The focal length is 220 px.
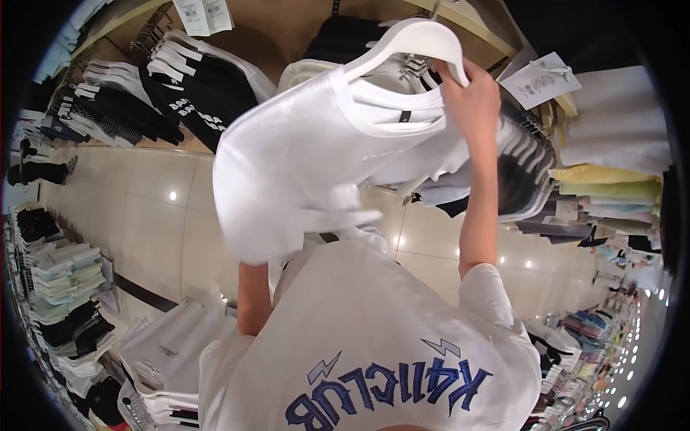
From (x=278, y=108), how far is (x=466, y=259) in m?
0.38

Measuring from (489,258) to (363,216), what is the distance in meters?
0.39

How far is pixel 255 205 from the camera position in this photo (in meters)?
0.28

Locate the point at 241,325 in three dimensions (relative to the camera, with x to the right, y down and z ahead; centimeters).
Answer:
(-19.5, 20.3, 36.3)

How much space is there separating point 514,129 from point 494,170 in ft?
1.54

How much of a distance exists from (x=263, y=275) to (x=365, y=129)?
1.002 ft

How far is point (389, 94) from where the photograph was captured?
21.7 cm

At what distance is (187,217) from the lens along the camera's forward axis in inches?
53.94

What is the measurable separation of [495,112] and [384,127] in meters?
0.15

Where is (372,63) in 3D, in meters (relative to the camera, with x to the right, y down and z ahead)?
(0.028, -0.143, 0.161)

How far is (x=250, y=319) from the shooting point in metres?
0.36

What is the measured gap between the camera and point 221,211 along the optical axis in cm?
25.2

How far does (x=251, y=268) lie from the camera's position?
1.162 feet

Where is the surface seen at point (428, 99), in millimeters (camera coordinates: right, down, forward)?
(110, -154, 234)

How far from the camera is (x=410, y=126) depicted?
0.822ft

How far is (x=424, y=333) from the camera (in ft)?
0.68

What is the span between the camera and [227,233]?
0.916 feet
